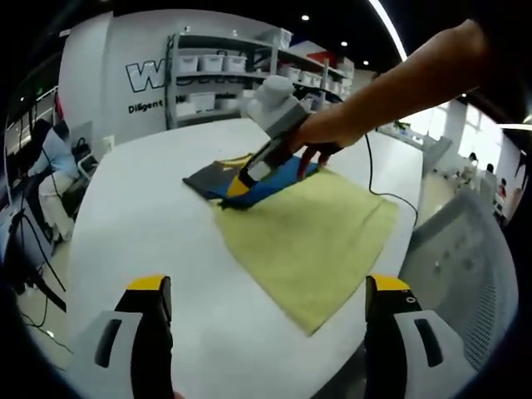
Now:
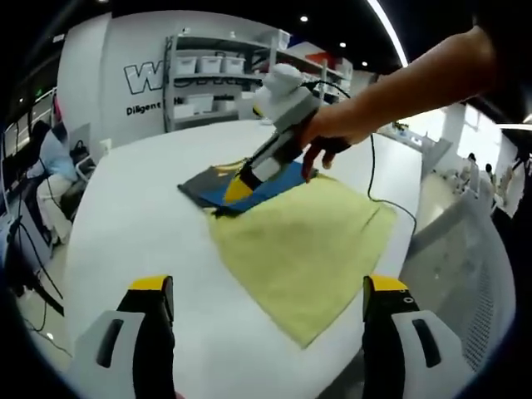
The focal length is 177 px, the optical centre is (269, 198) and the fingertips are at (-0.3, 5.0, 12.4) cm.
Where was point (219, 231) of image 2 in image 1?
[226, 222]
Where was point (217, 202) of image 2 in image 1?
[222, 194]
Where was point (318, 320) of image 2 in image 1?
[324, 307]
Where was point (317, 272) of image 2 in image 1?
[321, 262]
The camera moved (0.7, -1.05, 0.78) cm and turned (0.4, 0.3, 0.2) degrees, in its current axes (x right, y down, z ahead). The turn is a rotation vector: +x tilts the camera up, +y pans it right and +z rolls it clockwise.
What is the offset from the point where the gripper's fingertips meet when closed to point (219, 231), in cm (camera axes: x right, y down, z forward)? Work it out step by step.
Match in image 1: (226, 222)
Lens distortion: small
With the camera's turn undone = (226, 222) rotated by (-0.4, -0.3, -0.2) degrees = (225, 223)
Shift in y = 223 - 231 = -8 px, too small to triangulate
Estimated depth ≈ 26.9 cm
Right of the camera ≈ -7.9 cm
Down from the camera ≈ 5.1 cm
Offset = (right, down, depth) - fingertips = (-7.9, 5.1, 26.9) - (-0.3, 5.0, 12.4) = (-7.6, 0.1, 14.5) cm
Is that point where the fingertips would close? no
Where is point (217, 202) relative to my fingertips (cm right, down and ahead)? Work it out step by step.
Match in image 1: (222, 194)
Lens distortion: small
With the camera's turn undone = (222, 194) rotated by (-0.4, -0.3, -0.2) degrees = (221, 195)
Shift in y = 195 - 202 = -7 px, too small to triangulate
Estimated depth ≈ 31.5 cm
Right of the camera ≈ -9.6 cm
Down from the camera ≈ 0.6 cm
Offset = (right, down, depth) - fingertips = (-9.6, 0.6, 31.5) - (-0.3, 5.0, 12.4) = (-9.3, -4.4, 19.1) cm
Is that point where the fingertips would close? no
